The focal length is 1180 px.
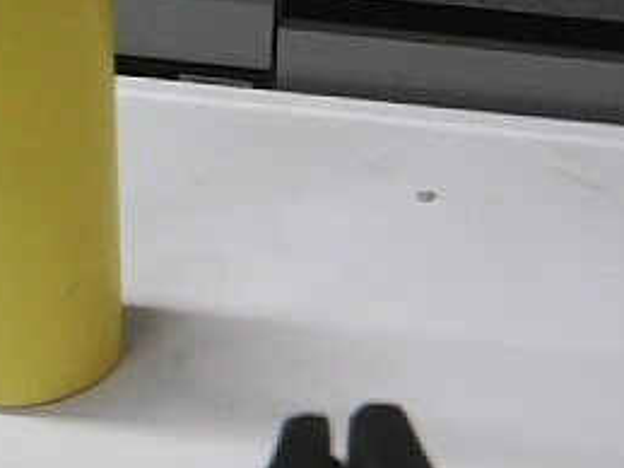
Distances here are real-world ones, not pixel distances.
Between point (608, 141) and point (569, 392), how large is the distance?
0.198 meters

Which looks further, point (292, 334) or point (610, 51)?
point (610, 51)

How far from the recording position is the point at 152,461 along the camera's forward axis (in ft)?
1.205

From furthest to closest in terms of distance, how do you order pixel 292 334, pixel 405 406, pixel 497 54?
1. pixel 497 54
2. pixel 292 334
3. pixel 405 406

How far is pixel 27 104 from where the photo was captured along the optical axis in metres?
0.326

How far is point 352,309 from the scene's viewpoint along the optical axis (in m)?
0.442

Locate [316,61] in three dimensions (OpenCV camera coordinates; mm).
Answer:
(2, -87, 597)

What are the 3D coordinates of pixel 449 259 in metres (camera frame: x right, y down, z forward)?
(0.055, 0.010, 0.476)

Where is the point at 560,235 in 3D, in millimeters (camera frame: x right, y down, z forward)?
(104, 0, 493)

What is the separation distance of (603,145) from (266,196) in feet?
0.562

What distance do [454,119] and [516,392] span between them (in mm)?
205

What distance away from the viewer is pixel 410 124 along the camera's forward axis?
57.5cm

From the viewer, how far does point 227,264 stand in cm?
46.4

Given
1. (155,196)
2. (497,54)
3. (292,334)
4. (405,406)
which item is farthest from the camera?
(497,54)

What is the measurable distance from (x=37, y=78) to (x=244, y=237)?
171 mm

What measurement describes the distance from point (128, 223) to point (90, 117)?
5.78 inches

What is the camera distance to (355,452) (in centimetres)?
10.5

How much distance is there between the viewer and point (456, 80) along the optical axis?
593 mm

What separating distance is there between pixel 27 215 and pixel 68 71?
45mm

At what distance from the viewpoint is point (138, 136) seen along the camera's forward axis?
549 millimetres

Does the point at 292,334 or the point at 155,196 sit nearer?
the point at 292,334

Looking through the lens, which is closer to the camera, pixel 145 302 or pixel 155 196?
pixel 145 302

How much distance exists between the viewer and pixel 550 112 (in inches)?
23.44
